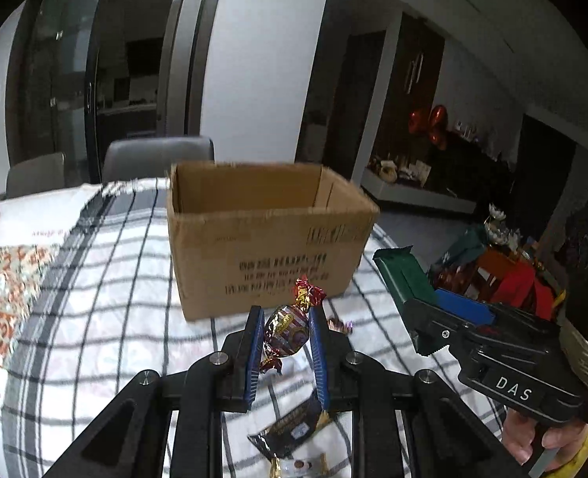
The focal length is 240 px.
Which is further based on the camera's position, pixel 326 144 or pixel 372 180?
pixel 326 144

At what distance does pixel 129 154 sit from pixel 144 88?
3.135m

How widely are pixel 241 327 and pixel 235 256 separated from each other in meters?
0.105

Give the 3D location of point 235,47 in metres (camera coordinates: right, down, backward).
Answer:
(-0.297, -1.032, -0.971)

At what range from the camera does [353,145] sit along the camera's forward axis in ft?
9.118

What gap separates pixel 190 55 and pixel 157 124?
535 millimetres

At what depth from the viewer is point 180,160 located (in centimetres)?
63.9

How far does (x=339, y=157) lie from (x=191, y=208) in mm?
3074

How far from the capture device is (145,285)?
0.978 ft

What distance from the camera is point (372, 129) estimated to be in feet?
7.782

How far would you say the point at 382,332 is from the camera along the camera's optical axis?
31.0cm

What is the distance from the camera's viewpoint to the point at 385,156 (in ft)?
8.006

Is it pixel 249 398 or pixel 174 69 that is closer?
pixel 249 398

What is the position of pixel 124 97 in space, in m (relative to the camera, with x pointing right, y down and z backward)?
(-2.425, -2.125, -2.432)

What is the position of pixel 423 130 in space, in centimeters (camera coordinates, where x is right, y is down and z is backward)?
(142.1, -120.0, -218.8)

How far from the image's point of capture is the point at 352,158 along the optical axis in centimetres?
283.3

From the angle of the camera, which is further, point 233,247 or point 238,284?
point 238,284

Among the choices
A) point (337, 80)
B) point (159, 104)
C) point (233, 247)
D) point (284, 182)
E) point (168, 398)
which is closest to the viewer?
point (168, 398)

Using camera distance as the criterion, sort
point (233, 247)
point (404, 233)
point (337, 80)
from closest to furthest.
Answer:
point (233, 247), point (404, 233), point (337, 80)

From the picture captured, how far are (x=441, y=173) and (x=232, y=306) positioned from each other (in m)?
3.131

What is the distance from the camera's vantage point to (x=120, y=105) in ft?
8.028

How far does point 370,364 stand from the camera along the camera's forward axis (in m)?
0.070

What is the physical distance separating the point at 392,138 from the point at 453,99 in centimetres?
112.6
